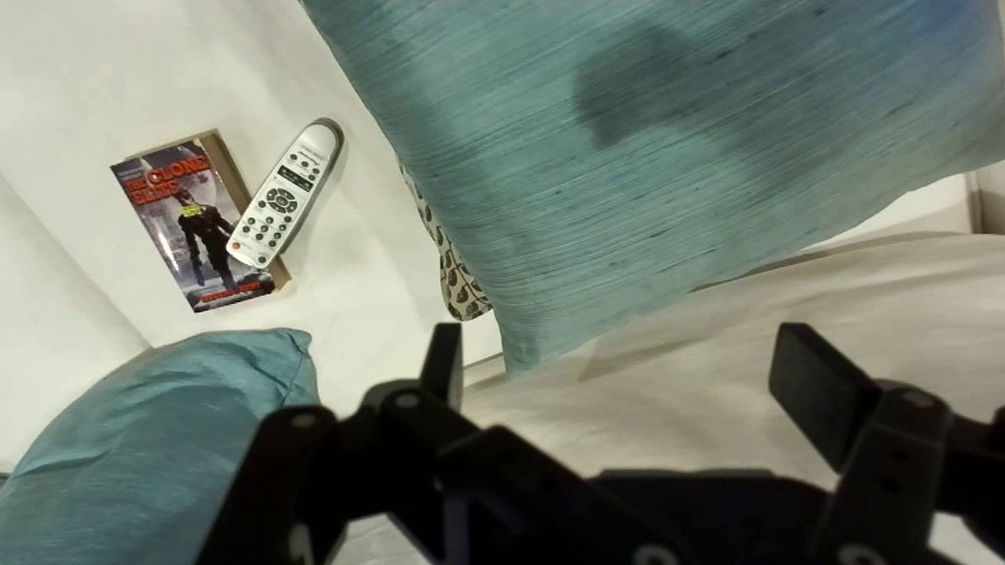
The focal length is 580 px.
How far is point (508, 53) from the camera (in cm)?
27.9
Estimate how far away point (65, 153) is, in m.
0.602
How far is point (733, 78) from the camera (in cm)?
28.0
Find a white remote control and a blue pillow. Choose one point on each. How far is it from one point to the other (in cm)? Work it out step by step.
White remote control: pixel (270, 222), depth ≈ 58.2 cm
Blue pillow: pixel (113, 491), depth ≈ 53.4 cm
Gap in the image plane ≈ 28.4 cm
Depth gap = 58.2 − 53.4 = 4.8 cm
Total distance = √(gap in the image plane² + depth gap²) = √(28.4² + 4.8²) = 28.8 cm
